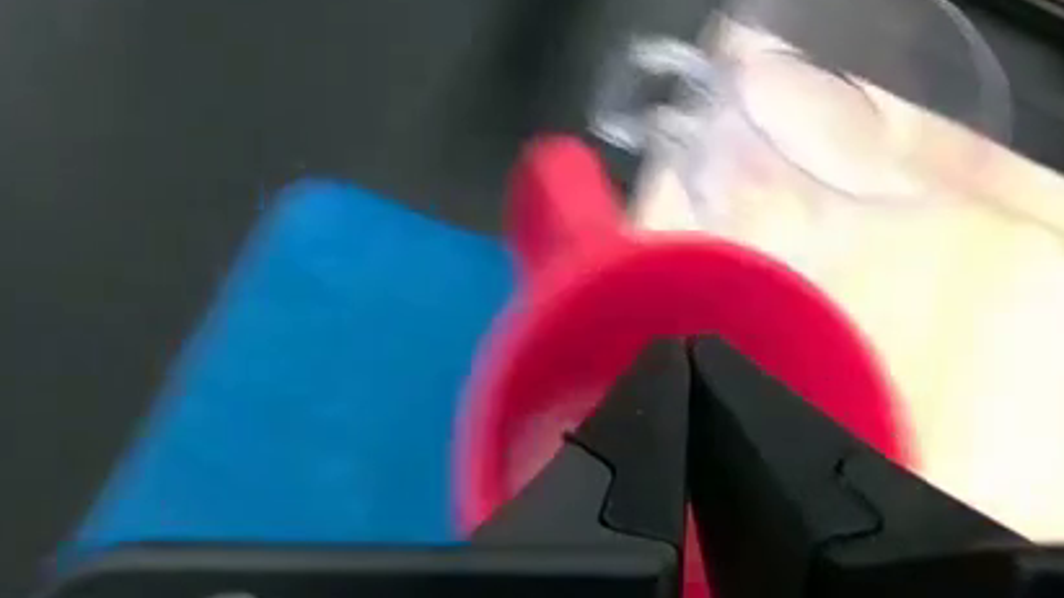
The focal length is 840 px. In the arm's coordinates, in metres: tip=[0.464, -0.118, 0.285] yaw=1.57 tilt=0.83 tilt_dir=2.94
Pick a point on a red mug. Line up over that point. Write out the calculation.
Red mug: pixel (622, 288)
Going straight down, the gripper lands at: (482, 552)
Error right in the picture ≈ 0.007 m
Error up in the picture ≈ 0.033 m
Picture right, in the arm's axes = (cos(yaw), sin(yaw)) = (cos(1.57), sin(1.57)) = (0.001, 1.000)
Picture up, in the arm's axes = (-sin(yaw), cos(yaw)) = (-1.000, 0.001)
Move = error right × picture right + error up × picture up = 0.007 × (0.001, 1.000) + 0.033 × (-1.000, 0.001) = (-0.033, 0.007) m
Target = tip + move = (0.464, -0.118) + (-0.033, 0.007) = (0.431, -0.111) m
Length of the move = √((-0.033)² + 0.007²) = 0.034 m
Lined up before the move (within 0.02 m)? 0.034 ≥ 0.02, so no
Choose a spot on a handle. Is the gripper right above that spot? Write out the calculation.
Handle: pixel (563, 218)
Going straight down, the gripper lands at: (482, 552)
Error right in the picture ≈ -0.006 m (measured parallel to the ground, though from here the point appears right of the landing spot)
Error up in the picture ≈ 0.049 m
Picture right, in the arm's axes = (cos(yaw), sin(yaw)) = (cos(1.57), sin(1.57)) = (0.001, 1.000)
Picture up, in the arm's axes = (-sin(yaw), cos(yaw)) = (-1.000, 0.001)
Move = error right × picture right + error up × picture up = -0.006 × (0.001, 1.000) + 0.049 × (-1.000, 0.001) = (-0.049, -0.006) m
Target = tip + move = (0.464, -0.118) + (-0.049, -0.006) = (0.415, -0.124) m
Length of the move = √((-0.049)² + (-0.006)²) = 0.049 m
Lined up (within 0.02 m)? 0.049 ≥ 0.02, so no
